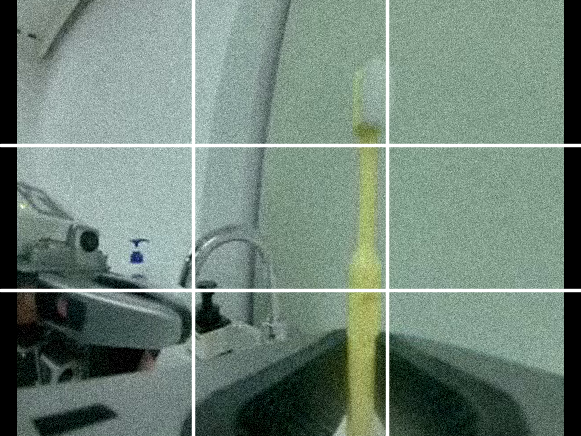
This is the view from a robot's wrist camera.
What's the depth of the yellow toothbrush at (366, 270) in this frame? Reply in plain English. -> It's about 9.6 centimetres away.
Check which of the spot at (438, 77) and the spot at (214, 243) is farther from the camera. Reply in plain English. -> The spot at (438, 77) is further away.
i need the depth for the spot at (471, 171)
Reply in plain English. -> The depth is 45.4 centimetres.
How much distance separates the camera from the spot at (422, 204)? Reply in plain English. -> That's 51.1 centimetres.
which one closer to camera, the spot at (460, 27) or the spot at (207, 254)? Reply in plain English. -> The nearer one is the spot at (207, 254).
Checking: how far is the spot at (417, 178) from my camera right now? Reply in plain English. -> I'd estimate 51.5 centimetres.
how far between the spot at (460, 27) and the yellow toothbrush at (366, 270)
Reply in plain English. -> I'd say 66.5 centimetres.
